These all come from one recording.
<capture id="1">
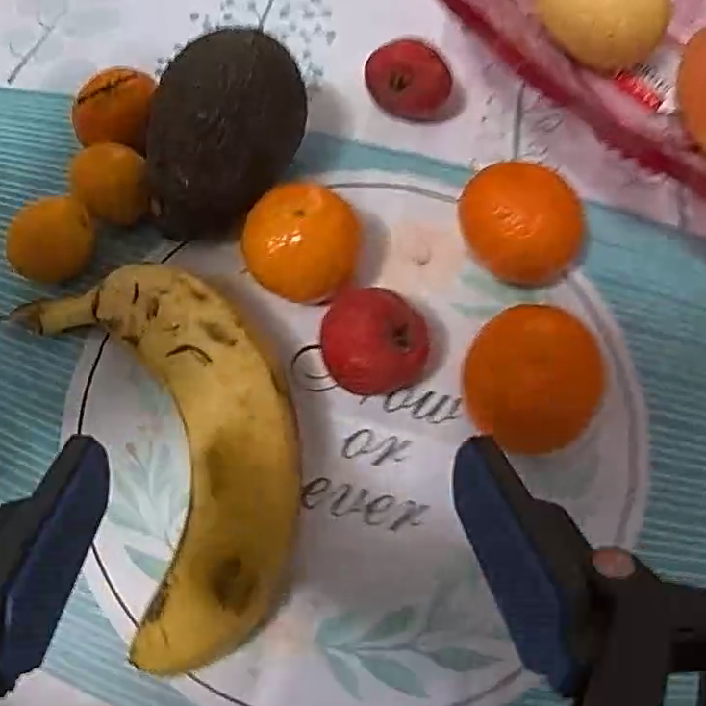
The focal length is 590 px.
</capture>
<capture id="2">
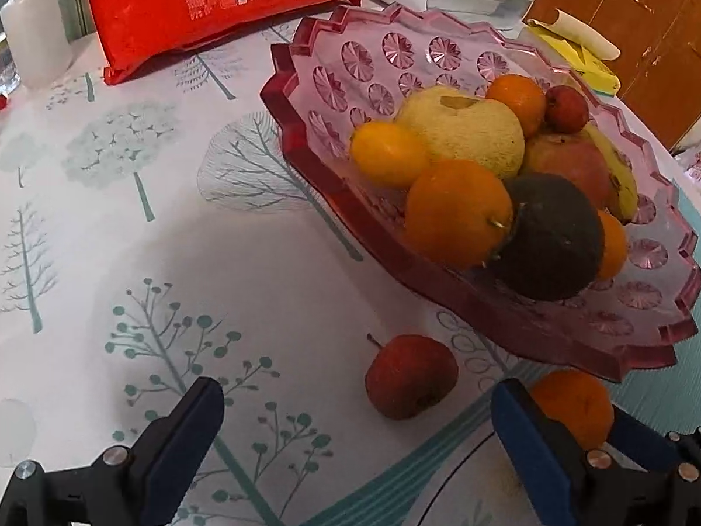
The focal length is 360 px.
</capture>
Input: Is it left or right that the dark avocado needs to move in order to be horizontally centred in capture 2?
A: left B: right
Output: A
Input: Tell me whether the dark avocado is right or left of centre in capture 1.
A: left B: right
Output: A
